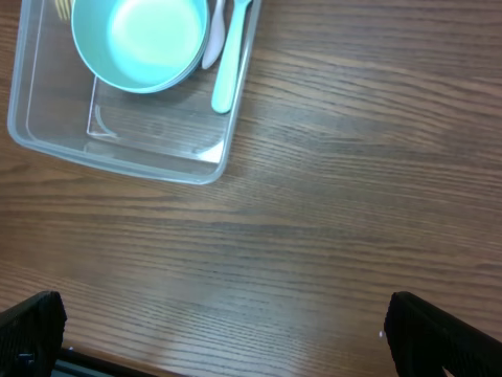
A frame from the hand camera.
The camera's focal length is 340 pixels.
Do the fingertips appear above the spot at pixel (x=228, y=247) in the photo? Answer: Nope.
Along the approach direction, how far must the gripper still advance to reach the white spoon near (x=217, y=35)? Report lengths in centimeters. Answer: 28.7 cm.
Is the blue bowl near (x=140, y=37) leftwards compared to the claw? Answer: Yep.
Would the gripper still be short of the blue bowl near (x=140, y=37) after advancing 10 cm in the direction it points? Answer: Yep.
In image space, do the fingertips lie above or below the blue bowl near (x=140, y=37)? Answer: Below.
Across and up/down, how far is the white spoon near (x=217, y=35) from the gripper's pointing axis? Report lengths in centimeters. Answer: 0.5 cm left; 6.9 cm up.
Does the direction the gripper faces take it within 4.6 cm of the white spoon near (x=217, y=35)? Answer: Nope.
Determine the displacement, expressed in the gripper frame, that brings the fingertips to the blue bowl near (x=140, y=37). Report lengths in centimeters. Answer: 8.0 cm left; 6.7 cm up; 29.4 cm forward.
